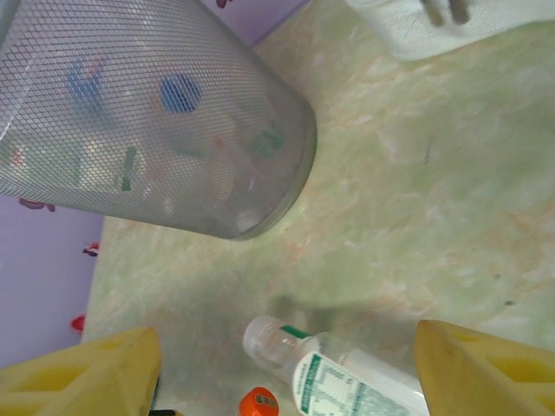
<question>Where in the image do you see the green-and-white bottle, and how far from the camera (in cm)?</question>
<answer>(338, 377), 21.8cm</answer>
<question>What is the distance between the spot at pixel (301, 44) and the spot at pixel (314, 149), measured point to point?</question>
<answer>The segment joining the spot at pixel (301, 44) and the spot at pixel (314, 149) has a length of 17.9cm.</answer>
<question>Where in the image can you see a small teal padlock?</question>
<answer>The camera can't see the small teal padlock from here.</answer>
<question>In this picture, how far from the camera is the spot at pixel (515, 326)?</question>
<answer>The spot at pixel (515, 326) lies at roughly 21.3cm from the camera.</answer>
